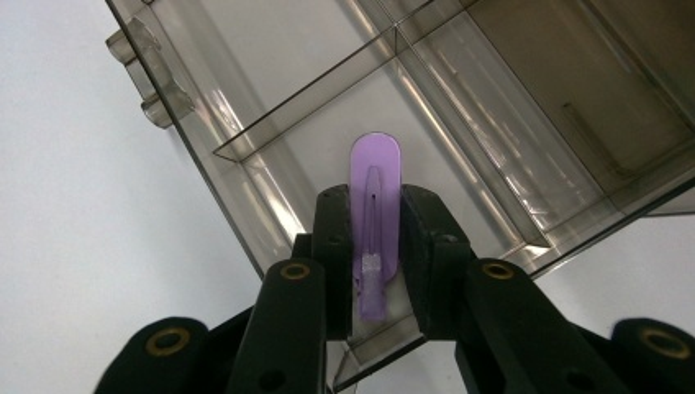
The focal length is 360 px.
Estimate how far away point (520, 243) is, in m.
0.107
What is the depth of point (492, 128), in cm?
11.1
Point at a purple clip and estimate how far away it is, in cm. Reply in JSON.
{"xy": [374, 156], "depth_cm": 9.2}
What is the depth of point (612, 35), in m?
0.108
